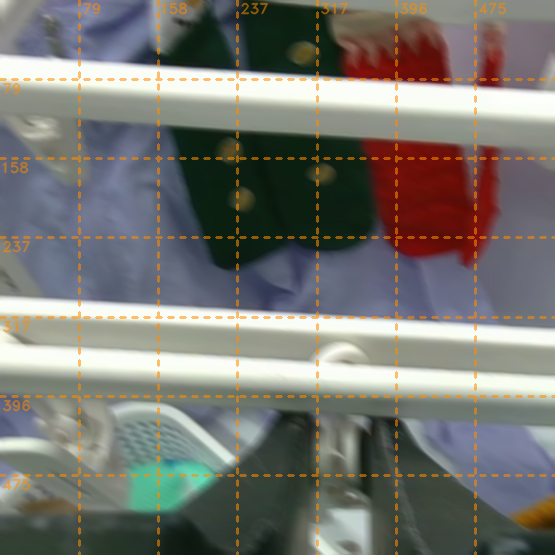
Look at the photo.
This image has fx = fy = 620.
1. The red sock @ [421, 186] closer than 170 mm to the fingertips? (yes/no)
no
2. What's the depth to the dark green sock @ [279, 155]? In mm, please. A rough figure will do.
467
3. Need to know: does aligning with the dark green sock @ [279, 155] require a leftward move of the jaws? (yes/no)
yes
